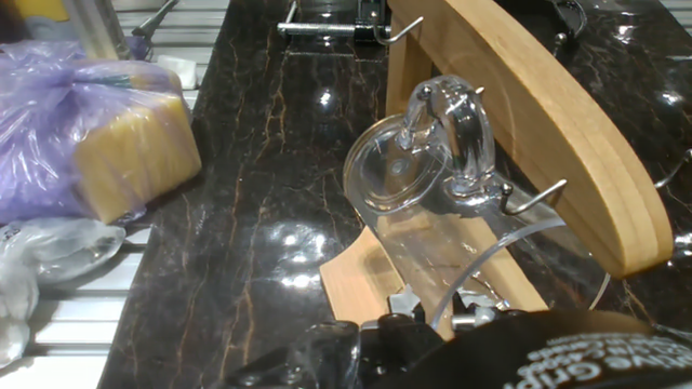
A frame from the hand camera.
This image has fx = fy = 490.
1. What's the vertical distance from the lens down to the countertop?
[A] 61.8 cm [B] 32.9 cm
[B]
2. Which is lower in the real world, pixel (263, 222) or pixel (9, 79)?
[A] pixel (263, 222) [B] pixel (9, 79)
[A]
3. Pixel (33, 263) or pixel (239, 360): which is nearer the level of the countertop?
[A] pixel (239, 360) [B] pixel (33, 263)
[A]
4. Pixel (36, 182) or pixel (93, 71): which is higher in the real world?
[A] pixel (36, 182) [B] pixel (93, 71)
[B]
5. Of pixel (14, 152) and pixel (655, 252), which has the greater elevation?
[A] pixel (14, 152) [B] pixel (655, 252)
[B]
